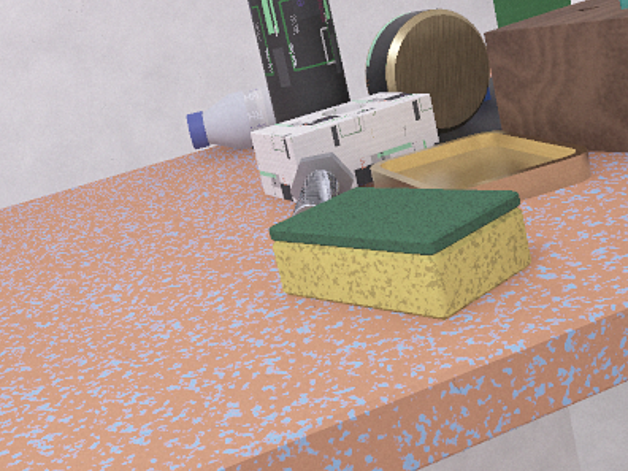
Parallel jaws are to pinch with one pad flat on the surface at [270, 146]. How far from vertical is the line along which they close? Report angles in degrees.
90 degrees.
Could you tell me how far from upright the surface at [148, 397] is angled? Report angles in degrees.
90 degrees.
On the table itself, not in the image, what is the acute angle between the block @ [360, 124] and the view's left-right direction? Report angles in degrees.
28 degrees.
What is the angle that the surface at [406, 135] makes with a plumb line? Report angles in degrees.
0 degrees.
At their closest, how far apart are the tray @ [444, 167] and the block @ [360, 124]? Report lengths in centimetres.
0.4 cm.
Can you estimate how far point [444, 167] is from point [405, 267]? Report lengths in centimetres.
20.4 cm.
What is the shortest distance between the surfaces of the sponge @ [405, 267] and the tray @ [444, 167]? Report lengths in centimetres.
4.5 cm.
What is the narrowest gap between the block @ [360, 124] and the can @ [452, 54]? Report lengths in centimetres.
0.7 cm.
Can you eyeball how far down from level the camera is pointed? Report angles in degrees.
16 degrees.
